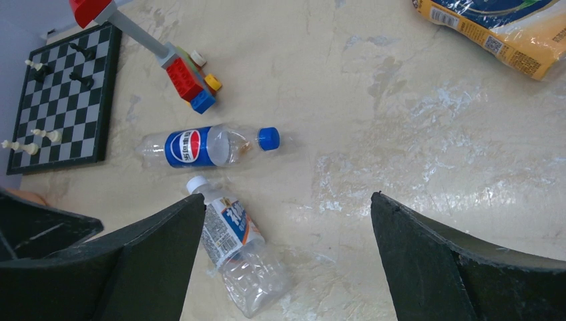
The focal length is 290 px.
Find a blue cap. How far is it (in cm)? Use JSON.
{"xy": [267, 135], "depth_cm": 37.4}
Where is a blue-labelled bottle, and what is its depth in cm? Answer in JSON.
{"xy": [221, 145], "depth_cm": 39.0}
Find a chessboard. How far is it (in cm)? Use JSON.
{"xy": [63, 107], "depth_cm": 61.7}
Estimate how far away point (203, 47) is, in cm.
51.6
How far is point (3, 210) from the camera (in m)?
0.225
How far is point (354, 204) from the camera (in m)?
0.360
